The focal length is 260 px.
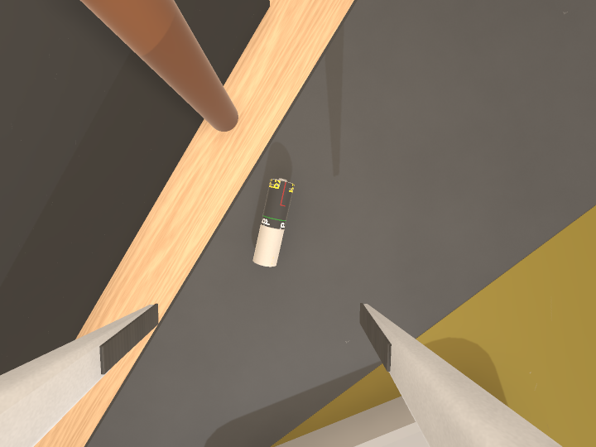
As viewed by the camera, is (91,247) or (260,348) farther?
(91,247)

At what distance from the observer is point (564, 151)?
16.5 cm

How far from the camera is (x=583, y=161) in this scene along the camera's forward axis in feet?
0.546

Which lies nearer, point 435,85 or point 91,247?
point 435,85

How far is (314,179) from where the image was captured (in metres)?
0.160

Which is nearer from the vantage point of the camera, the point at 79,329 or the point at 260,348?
the point at 260,348

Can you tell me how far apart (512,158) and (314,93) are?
0.131m

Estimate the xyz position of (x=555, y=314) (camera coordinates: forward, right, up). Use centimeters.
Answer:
(17.6, 17.3, -6.2)

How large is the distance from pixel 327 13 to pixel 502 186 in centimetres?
85.4

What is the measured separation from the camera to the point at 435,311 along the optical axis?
17.2 centimetres

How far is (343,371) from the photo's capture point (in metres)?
0.174

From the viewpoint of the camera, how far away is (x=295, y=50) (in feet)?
2.559

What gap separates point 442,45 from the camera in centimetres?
15.6

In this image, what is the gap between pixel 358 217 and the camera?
164mm

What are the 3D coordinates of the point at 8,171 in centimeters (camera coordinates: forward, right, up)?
(35.2, -39.0, 7.0)

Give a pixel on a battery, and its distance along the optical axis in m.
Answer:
[273,222], 0.148 m

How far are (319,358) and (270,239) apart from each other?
89 millimetres

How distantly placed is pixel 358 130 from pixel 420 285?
0.107 m
